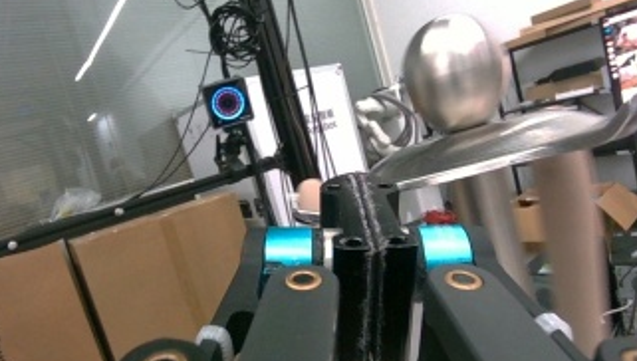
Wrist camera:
Q: Point x=181, y=231 — depth? Measure in feet. Tell me briefly.
A: 6.5 feet from the camera.
Q: For this image, determine the depth of point x=358, y=256. Measure in feet. Tell me briefly.
A: 0.3 feet or so.
Q: Depth estimate for point x=380, y=10, please. Measure in feet. Tell me briefly.
A: Close to 12.2 feet.
Q: Tell me the distance from the camera to point x=52, y=46. Measure in feet. Tell me briefly.
A: The depth is 8.3 feet.
Q: What's the distance to point x=395, y=70 from the camera position? Measure in feet. Tell me briefly.
A: Approximately 12.3 feet.
Q: quick check: point x=318, y=40 or point x=161, y=106 closer to cam? Tell me briefly.
A: That's point x=161, y=106.
Q: I want to know how far point x=161, y=106 is from point x=318, y=40. Measure in feet. Tell me briefly.
A: Roughly 4.3 feet in a straight line.
